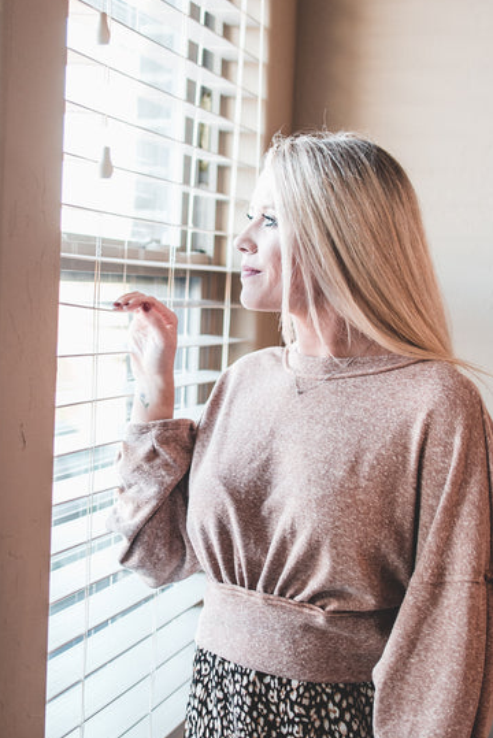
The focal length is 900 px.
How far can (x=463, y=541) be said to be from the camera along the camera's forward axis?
1.04 m

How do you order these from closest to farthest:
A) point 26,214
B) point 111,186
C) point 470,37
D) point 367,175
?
point 26,214 < point 367,175 < point 111,186 < point 470,37

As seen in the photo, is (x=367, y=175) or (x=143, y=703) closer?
(x=367, y=175)

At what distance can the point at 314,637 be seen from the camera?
112cm

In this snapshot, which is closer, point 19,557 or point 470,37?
point 19,557

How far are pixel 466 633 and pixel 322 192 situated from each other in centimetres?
56

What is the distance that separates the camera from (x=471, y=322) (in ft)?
5.83

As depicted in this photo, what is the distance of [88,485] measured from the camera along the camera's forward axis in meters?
1.23

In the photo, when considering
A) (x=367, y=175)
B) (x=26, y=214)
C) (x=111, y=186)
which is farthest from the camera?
(x=111, y=186)

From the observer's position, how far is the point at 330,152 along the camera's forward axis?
46.1 inches

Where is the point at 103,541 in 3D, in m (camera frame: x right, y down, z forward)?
(-0.23, 0.28, 1.45)

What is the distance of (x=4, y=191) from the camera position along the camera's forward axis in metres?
0.93

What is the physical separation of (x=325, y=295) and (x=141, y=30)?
0.63 m

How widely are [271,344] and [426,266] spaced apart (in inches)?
28.5

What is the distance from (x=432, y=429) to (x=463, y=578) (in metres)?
0.18

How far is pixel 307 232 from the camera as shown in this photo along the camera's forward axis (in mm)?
1150

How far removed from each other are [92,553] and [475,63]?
3.81 feet

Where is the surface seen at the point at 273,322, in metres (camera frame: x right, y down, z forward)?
(0.05, -0.10, 1.86)

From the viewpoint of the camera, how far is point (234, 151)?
167 centimetres

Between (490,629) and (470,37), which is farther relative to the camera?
(470,37)

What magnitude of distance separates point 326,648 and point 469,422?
0.34 m

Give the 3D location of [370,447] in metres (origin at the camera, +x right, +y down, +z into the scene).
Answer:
(0.15, 0.10, 1.11)

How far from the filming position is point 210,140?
5.78ft
